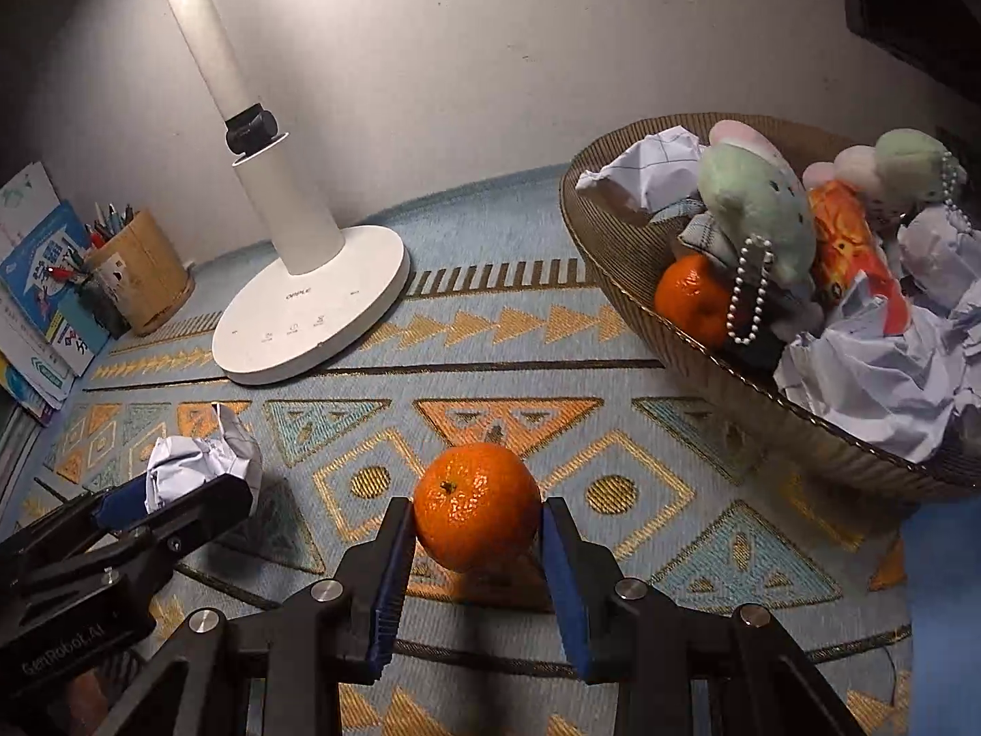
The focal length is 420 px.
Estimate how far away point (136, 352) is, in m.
0.351
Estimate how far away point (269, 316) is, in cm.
25.9
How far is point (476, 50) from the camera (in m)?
0.206
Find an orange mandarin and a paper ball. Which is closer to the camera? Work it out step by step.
Orange mandarin: pixel (476, 512), depth: about 10.8 cm
Paper ball: pixel (202, 457), depth: about 14.1 cm
Compare the depths: 10.8 < 14.1
Closer to the camera: orange mandarin
